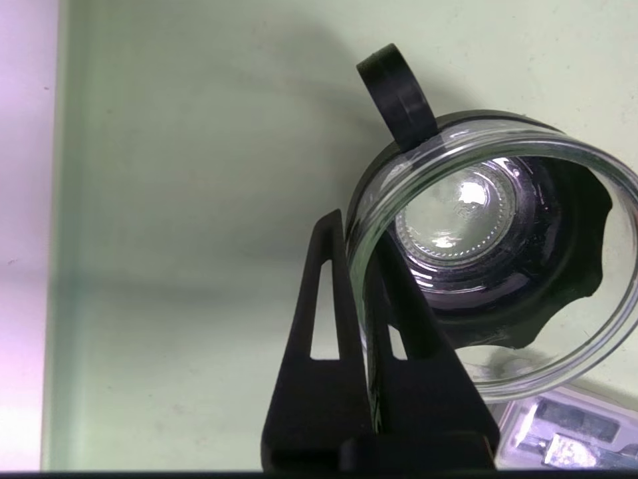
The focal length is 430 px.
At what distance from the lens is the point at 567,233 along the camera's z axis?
0.512ft

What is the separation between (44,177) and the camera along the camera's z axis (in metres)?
0.146

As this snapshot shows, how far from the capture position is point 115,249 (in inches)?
5.92

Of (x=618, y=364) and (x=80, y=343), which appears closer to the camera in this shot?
(x=80, y=343)

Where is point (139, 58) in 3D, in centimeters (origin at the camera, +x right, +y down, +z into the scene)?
(-6.0, -6.0, 14.1)

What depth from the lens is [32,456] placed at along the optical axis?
0.161 metres

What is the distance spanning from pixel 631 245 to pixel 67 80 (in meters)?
0.211

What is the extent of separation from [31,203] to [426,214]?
0.141 meters

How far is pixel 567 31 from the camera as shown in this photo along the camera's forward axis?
0.154 metres

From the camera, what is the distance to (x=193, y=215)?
151mm

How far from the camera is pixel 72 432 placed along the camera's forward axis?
15.8cm

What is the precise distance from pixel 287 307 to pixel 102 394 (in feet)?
0.251

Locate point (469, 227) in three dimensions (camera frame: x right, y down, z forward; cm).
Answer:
(5.7, -0.5, 16.2)

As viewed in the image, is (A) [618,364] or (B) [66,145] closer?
(B) [66,145]

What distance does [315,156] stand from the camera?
0.499 feet

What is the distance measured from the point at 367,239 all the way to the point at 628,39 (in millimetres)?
127
